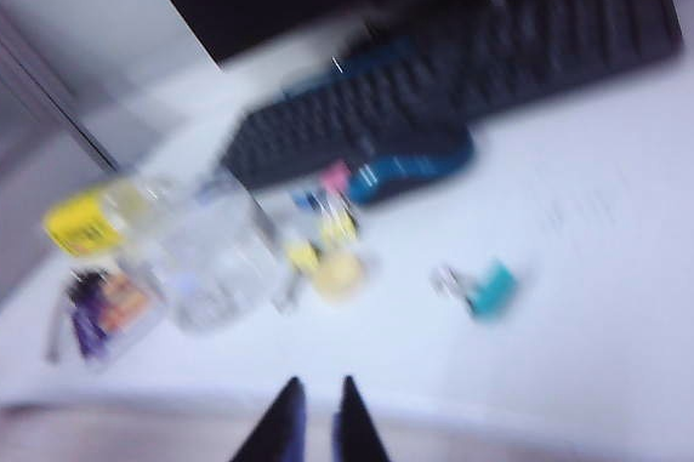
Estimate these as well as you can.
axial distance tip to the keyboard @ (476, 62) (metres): 0.36
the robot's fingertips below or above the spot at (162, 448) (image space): above
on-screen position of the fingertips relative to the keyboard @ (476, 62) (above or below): below
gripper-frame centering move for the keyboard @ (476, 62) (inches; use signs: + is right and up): [+3, -3]
